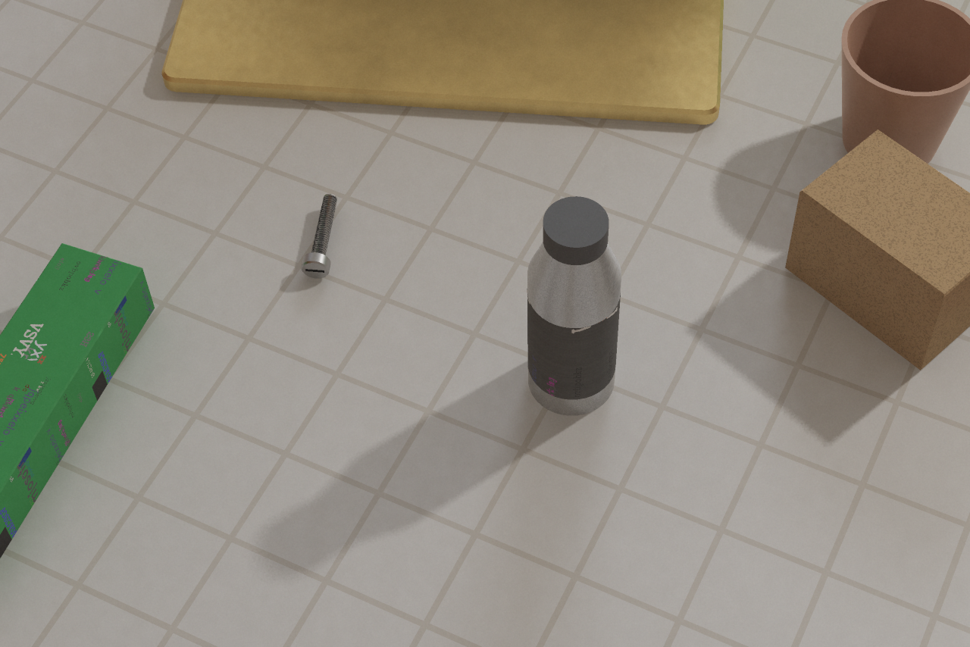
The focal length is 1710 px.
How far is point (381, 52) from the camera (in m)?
1.006
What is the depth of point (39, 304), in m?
0.874
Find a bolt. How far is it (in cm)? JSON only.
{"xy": [317, 255], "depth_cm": 91.5}
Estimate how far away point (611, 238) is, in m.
0.936
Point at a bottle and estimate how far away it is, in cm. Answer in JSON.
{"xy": [573, 309], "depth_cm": 79.7}
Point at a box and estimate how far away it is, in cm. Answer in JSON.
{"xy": [888, 247], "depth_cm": 84.6}
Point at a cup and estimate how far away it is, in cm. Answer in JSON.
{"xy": [905, 62], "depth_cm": 96.1}
